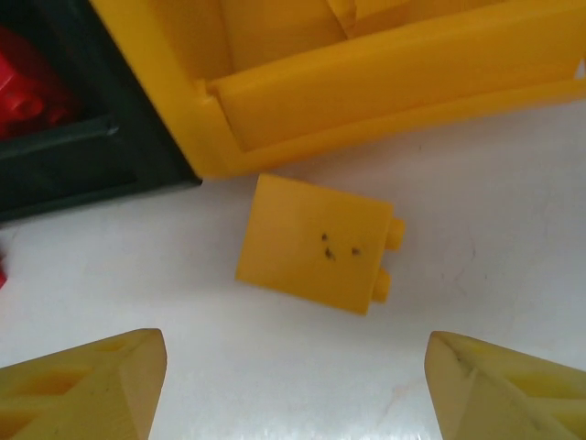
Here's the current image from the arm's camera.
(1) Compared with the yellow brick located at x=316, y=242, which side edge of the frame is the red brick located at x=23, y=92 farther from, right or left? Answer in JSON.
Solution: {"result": "right"}
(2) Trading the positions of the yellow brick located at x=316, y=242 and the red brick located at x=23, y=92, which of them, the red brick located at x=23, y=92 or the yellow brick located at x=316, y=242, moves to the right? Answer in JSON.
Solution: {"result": "the red brick"}
